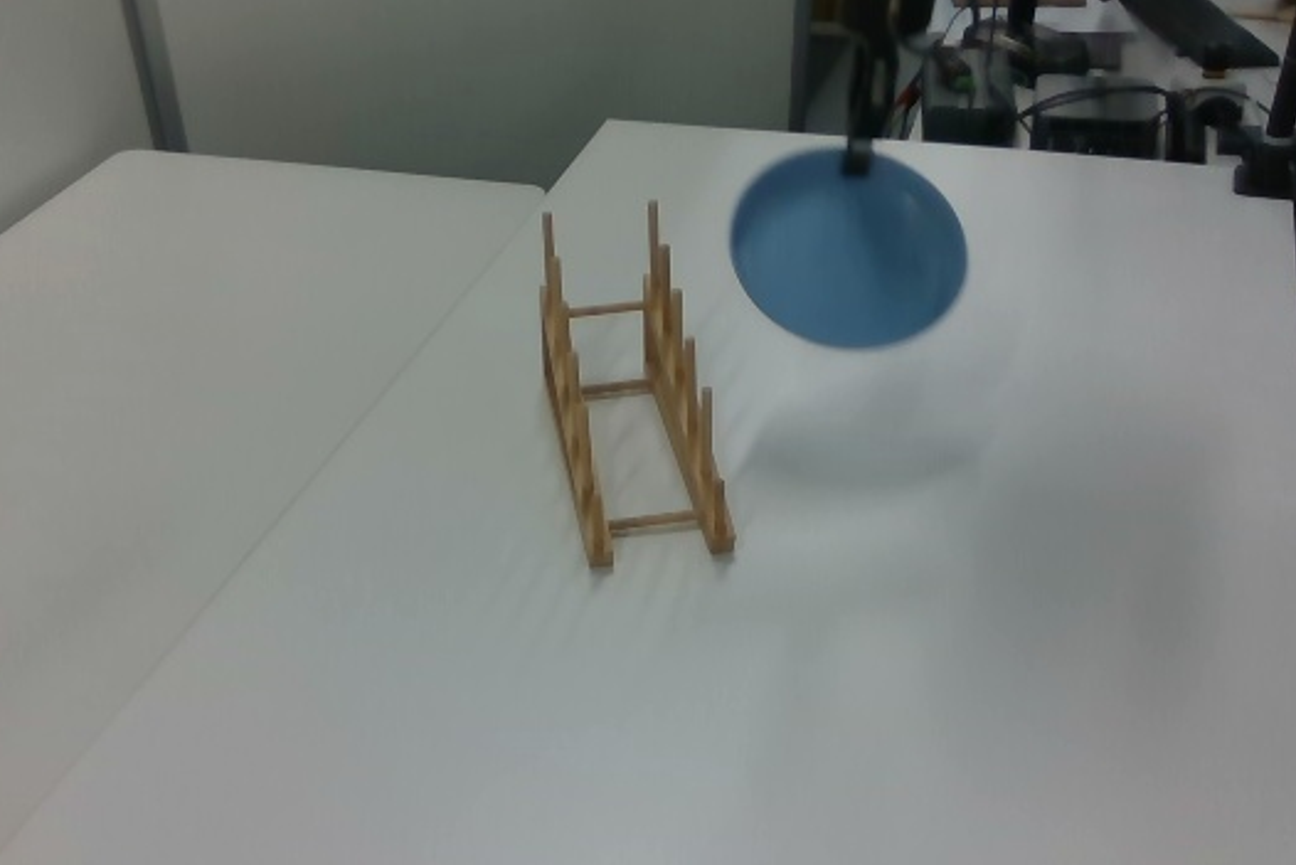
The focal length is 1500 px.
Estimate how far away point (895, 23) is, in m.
1.167
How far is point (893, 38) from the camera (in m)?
1.174
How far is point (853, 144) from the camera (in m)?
1.265
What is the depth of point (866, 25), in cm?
117.4
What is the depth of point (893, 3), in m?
1.156
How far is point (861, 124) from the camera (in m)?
1.216
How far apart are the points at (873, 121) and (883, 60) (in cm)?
4.8
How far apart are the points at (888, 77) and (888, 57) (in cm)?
1.5
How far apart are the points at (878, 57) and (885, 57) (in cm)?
0.6
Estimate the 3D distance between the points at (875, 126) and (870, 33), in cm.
8.2
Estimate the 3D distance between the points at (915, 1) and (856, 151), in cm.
13.9
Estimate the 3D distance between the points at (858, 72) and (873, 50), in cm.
3.3
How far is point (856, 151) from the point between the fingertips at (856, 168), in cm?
2.8
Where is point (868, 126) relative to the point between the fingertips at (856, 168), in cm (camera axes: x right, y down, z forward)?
-0.3, -2.0, -5.8
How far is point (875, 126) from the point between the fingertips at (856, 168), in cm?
6.2
